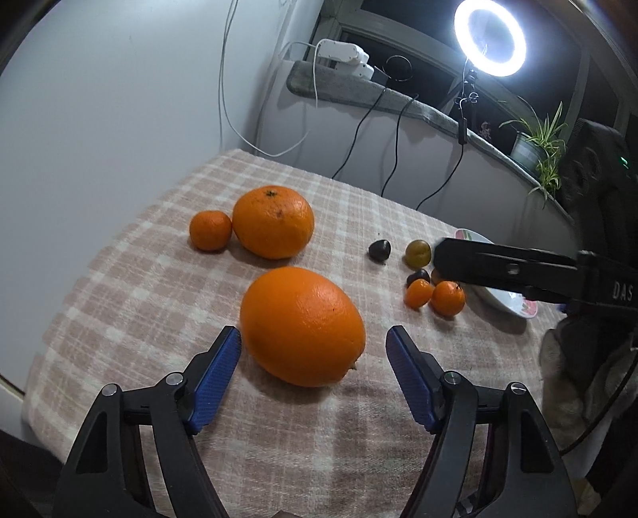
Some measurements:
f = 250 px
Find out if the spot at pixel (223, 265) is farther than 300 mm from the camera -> no
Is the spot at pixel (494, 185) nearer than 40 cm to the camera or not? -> no
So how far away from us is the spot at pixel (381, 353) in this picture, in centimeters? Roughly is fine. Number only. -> 18
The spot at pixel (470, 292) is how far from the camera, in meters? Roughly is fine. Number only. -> 0.28
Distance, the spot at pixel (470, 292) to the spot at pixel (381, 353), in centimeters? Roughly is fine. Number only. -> 19
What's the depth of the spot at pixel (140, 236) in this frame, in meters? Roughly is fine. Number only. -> 0.19
